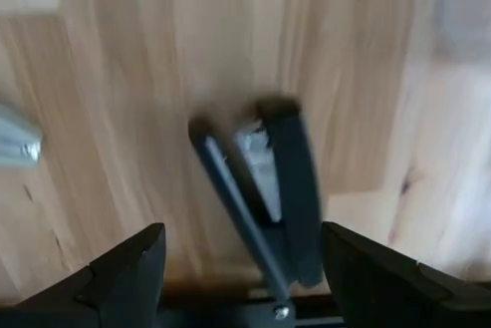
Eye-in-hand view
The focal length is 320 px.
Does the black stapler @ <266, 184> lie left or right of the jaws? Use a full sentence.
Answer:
From the hand's current position, the black stapler @ <266, 184> is to the right.
